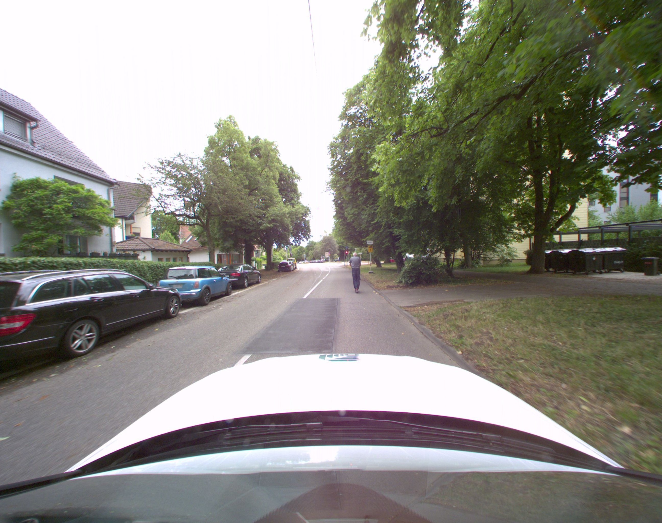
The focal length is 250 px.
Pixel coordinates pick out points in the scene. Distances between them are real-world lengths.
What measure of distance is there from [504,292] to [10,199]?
21.9m

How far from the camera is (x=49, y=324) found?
12.2 feet

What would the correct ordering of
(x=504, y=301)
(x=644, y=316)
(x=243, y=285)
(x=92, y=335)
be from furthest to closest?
(x=243, y=285) > (x=504, y=301) > (x=644, y=316) > (x=92, y=335)

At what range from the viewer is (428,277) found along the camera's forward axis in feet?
42.9

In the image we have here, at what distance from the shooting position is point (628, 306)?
19.7 ft

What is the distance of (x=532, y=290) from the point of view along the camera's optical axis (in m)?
9.50

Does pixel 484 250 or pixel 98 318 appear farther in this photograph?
pixel 484 250

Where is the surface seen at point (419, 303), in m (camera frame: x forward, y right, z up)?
(8.17, 2.77, -1.42)

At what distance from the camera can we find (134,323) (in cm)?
564

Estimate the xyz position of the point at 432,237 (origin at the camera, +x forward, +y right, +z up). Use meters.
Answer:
(12.98, 5.05, 1.15)

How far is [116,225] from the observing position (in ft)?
45.9

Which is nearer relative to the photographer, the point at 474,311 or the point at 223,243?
the point at 474,311

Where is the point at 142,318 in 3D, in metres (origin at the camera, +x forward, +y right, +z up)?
(5.75, -4.48, -1.33)

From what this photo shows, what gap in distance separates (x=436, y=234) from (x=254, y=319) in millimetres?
9825

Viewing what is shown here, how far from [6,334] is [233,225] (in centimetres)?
1915

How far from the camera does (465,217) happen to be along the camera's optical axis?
14549 millimetres

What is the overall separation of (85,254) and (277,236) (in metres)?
13.4

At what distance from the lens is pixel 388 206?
43.9 feet

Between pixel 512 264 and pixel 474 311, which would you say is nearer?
pixel 474 311

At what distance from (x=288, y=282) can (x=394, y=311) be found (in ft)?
36.9

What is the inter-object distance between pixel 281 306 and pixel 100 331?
4620 millimetres

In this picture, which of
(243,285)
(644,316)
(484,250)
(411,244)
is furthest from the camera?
(484,250)

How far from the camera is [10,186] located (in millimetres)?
11476
